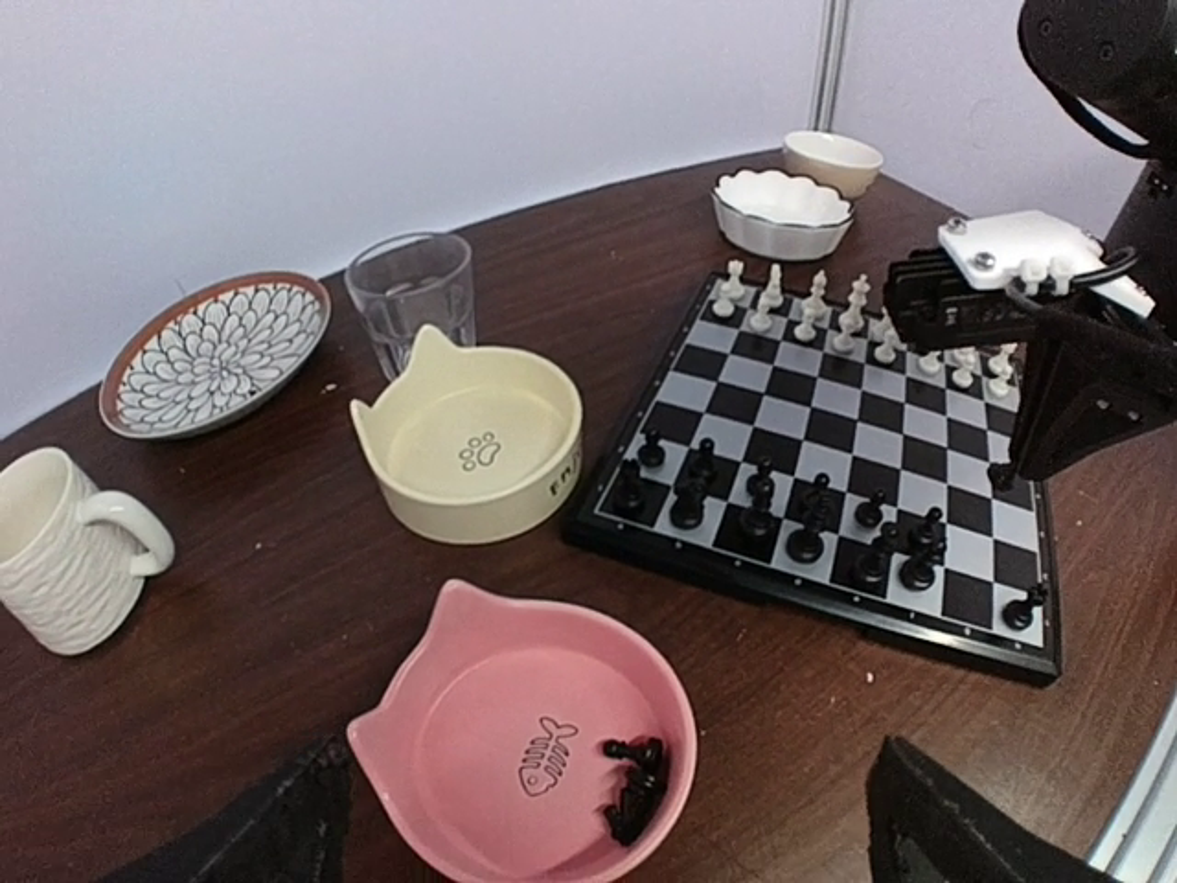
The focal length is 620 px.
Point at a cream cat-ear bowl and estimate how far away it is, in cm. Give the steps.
Pixel: (471, 436)
Edge pixels: (351, 411), (579, 472)
Apparent size = √((579 − 351)² + (472 − 411)²) = 236 px
True size ≈ 13.0 cm
Distance from the camera = focal length × true size ÷ apparent size = 620 × 13.0 ÷ 236 = 34.2 cm
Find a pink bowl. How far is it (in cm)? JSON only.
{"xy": [508, 681], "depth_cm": 26.8}
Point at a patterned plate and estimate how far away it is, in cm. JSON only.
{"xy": [227, 348], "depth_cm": 45.0}
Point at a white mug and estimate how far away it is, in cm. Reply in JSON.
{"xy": [79, 543], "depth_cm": 25.0}
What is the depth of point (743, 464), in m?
0.349
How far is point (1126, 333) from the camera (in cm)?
15.4
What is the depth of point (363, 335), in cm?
47.0
